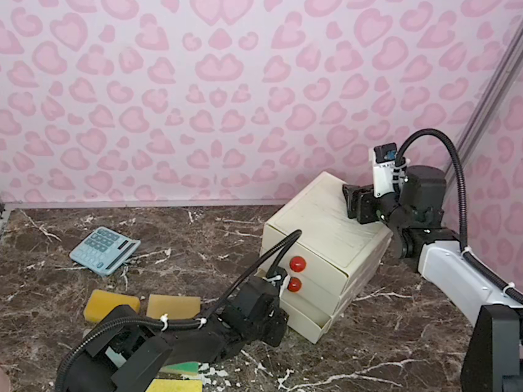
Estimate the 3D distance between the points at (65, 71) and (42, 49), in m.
0.061
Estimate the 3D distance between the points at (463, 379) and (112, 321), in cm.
42.7
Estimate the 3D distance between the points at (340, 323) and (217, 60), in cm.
62.3
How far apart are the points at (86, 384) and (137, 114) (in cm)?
70.2
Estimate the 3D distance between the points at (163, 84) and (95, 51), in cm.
15.7
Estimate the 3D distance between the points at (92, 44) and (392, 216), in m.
0.676
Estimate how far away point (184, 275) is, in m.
1.085
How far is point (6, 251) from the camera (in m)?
1.145
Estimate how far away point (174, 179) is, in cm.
121.4
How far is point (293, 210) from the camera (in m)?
0.915
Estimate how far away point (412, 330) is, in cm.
98.9
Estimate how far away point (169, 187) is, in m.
1.238
